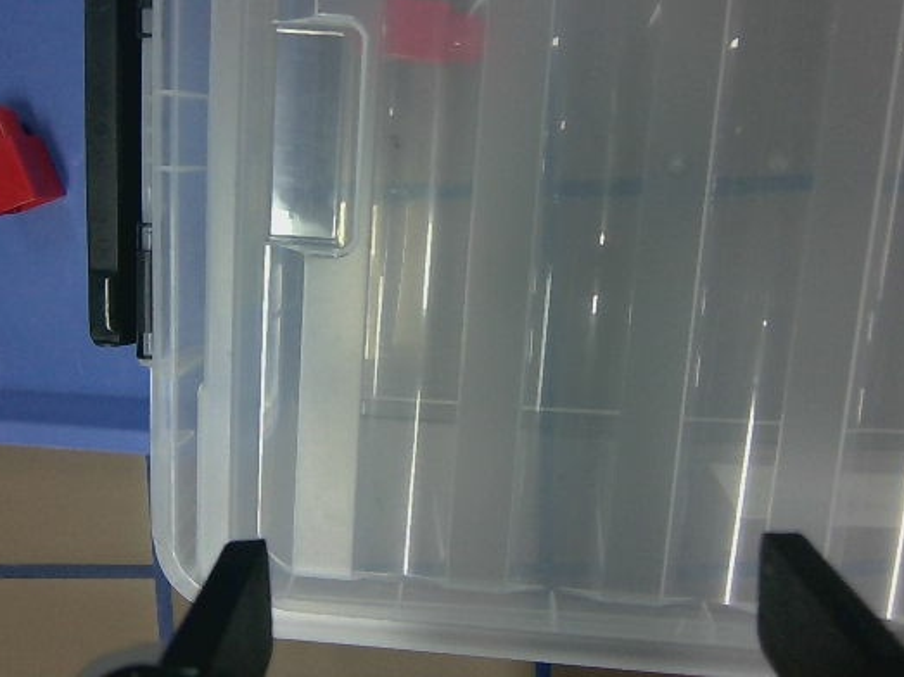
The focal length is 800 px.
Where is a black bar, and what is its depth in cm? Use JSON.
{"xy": [111, 125], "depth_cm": 30.6}
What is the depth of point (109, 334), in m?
0.318
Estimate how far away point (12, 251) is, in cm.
47.1
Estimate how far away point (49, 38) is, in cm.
45.1
